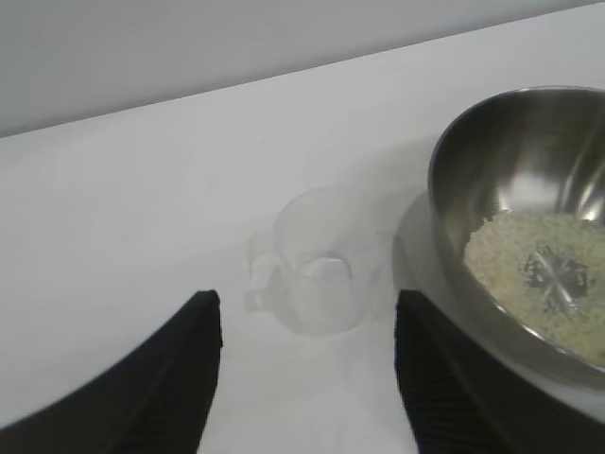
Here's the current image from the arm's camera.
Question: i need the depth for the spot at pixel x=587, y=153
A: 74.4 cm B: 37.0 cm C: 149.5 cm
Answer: B

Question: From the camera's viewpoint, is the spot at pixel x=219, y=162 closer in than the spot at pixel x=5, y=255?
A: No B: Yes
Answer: A

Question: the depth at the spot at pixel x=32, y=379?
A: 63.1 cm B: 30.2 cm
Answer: B

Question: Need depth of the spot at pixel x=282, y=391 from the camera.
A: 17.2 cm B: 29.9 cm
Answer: B

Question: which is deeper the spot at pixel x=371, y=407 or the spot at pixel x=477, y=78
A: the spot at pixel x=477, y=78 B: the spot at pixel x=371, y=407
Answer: A

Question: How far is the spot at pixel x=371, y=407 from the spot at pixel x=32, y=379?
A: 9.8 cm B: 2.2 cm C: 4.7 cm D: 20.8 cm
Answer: D

